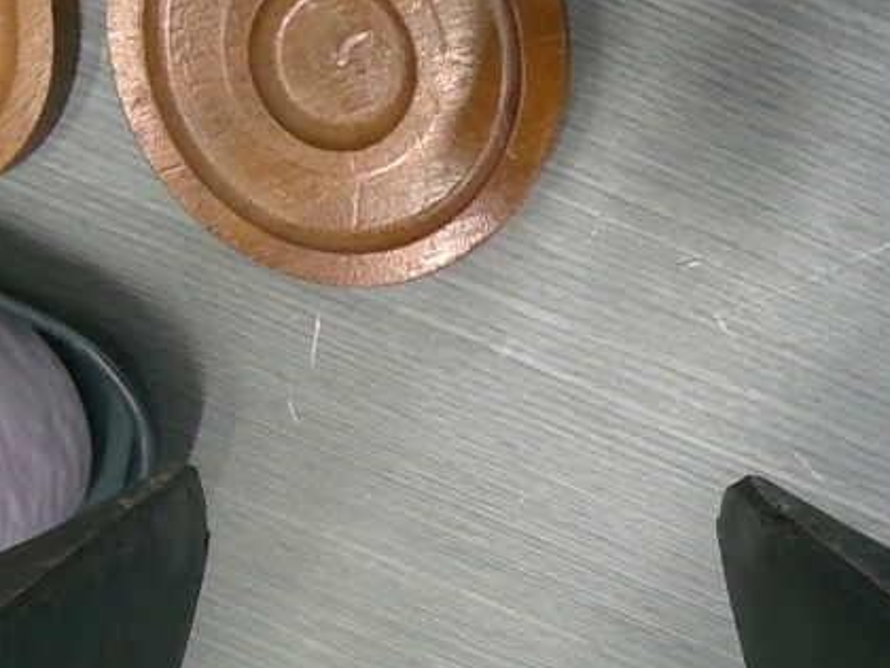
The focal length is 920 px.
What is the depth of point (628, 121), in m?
0.21
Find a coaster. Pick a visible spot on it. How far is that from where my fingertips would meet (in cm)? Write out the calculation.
Where the fingertips would meet: at (460, 492), depth: about 14.9 cm
Coaster: at (335, 3), depth: about 20.5 cm
Ahead = object depth - fingertip depth = 20.5 - 14.9 = 5.6 cm
Right of the fingertips: about -2.9 cm
Down from the fingertips: about -10.3 cm
Distance = sqrt(ahead^2 + right^2 + down^2) = sqrt(5.6^2 + (-2.9)^2 + (-10.3)^2) = 12.1 cm
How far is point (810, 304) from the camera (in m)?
0.23
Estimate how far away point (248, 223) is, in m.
0.23
